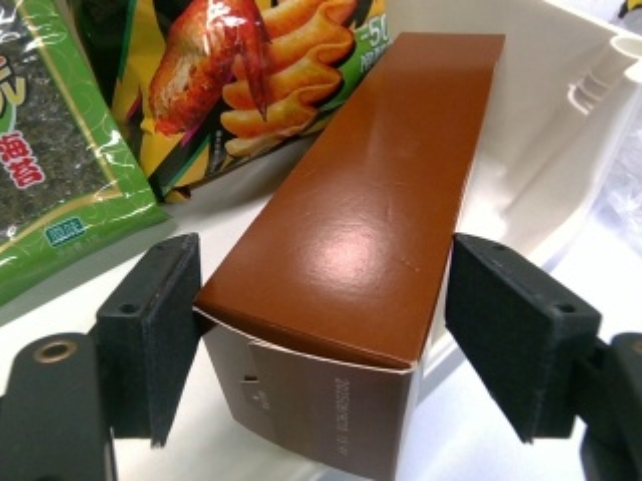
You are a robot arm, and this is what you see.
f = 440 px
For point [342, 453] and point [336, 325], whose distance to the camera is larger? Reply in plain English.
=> Of point [342, 453] and point [336, 325], the camera is farther from point [342, 453].
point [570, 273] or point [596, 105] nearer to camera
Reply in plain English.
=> For point [570, 273] versus point [596, 105], closer to the camera is point [596, 105].
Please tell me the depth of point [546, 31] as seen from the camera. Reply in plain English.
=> From where the picture was taken, point [546, 31] is about 195 millimeters away.
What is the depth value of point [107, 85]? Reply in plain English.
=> The range from the camera to point [107, 85] is 172 millimeters.
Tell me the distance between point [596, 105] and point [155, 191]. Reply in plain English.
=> In the real scene, point [596, 105] and point [155, 191] are separated by 175 millimeters, point to point.
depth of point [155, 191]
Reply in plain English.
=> The camera is separated from point [155, 191] by 176 millimeters.
